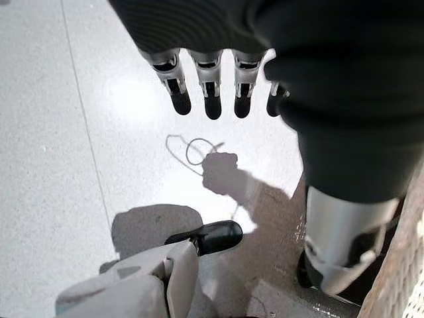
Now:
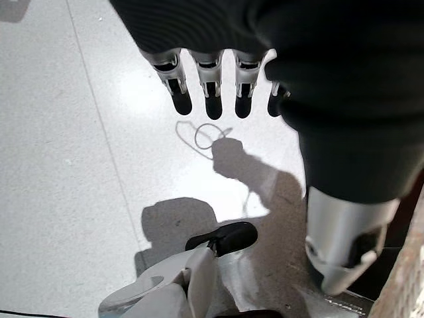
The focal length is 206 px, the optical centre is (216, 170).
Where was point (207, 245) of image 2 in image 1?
[189, 240]
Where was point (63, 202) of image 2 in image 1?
[33, 191]
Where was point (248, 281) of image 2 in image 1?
[231, 285]
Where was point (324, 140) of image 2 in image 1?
on the gripper
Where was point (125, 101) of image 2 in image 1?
[110, 89]
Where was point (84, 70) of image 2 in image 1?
[69, 55]
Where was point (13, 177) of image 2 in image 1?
out of view
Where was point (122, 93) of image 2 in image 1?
[107, 80]
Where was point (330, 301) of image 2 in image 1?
[318, 308]
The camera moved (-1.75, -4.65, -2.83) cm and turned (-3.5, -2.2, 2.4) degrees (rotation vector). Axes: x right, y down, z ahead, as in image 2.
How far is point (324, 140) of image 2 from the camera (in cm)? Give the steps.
Match in image 1: it moves with the camera, so can't triangulate
Depth ≈ 6.7 cm
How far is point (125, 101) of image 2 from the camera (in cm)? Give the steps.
Match in image 1: (110, 89)
Lens distortion: small
Without the rotation = (110, 89) rotated by (3.5, 2.2, -2.4) degrees = (114, 80)
Shift in y = 80 - 101 = -21 px
Pixels from centre = 80 - 170 = -90 px
Depth = (focal length * move down - pixels from centre * move ahead) / shift = (206 * (-4.65) - (-90) * (-2.83)) / (-21) = (-957.9 - 254.7) / (-21) = -1212.6 / (-21) = 57.7 cm
